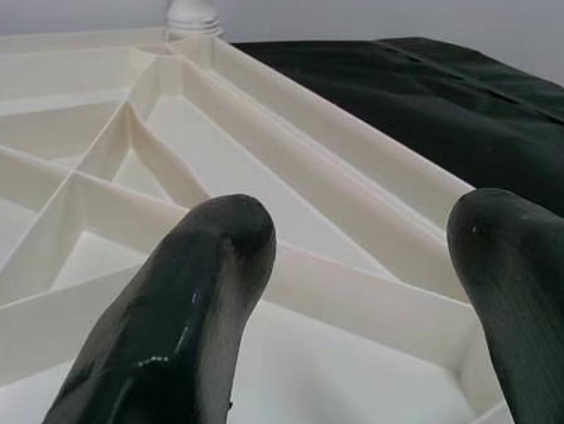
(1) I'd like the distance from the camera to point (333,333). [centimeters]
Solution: Roughly 20.5 centimeters.
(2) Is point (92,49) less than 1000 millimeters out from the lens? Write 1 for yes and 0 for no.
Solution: 1
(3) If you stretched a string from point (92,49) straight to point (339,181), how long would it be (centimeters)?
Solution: 24.8 centimeters
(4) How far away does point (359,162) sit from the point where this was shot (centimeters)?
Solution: Estimated at 30.9 centimeters.
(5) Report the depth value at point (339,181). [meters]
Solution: I'd estimate 0.278 meters.
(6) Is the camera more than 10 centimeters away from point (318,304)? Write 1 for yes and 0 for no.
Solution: 1
